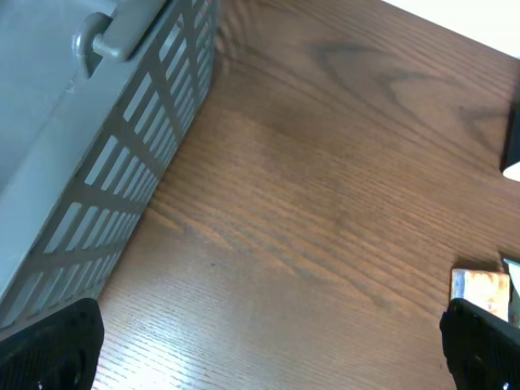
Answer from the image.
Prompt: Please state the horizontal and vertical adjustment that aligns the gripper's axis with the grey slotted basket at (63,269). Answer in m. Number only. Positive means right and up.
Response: (-0.113, -0.049)

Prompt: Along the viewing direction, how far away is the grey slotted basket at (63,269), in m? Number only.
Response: 0.192

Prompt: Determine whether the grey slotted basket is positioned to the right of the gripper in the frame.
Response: No

